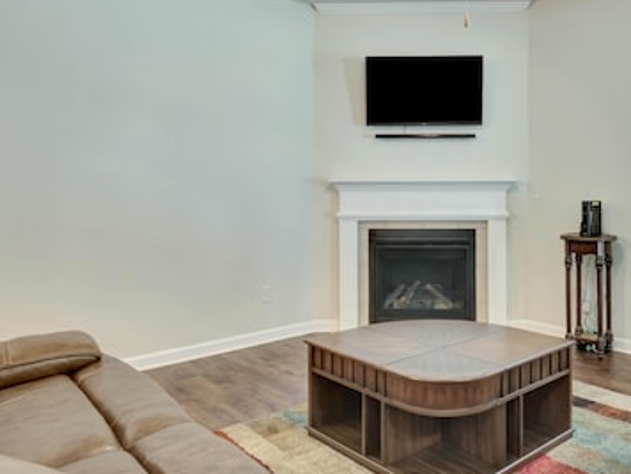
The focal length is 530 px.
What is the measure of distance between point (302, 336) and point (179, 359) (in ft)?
3.16

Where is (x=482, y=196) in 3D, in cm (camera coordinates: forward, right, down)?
(429, 141, -34)

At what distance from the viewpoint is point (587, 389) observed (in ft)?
10.0

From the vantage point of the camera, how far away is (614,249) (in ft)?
12.3

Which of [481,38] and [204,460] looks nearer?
[204,460]

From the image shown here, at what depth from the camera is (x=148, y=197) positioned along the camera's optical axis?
3913mm

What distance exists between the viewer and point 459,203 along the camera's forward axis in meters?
4.32

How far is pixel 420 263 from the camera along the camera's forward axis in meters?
4.62

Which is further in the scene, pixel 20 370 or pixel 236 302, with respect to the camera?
pixel 236 302

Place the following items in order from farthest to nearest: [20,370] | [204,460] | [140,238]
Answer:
1. [140,238]
2. [20,370]
3. [204,460]

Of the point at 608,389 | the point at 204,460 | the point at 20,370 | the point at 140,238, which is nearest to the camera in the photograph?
the point at 204,460

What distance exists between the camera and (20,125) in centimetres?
346

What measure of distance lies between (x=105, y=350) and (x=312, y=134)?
7.21 feet

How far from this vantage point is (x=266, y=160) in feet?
14.3

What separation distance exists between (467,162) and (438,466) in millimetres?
2721

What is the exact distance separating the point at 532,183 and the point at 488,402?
104 inches

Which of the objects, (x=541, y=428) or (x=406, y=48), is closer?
(x=541, y=428)

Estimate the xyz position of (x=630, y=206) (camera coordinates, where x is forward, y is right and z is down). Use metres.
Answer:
(3.62, 2.32, -0.22)

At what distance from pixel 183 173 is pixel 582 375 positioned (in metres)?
3.07

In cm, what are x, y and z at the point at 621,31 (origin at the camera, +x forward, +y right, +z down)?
(355, 228, -153)

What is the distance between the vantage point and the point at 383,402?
2266 millimetres

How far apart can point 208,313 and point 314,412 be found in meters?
1.69

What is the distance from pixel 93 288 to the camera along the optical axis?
12.4 feet
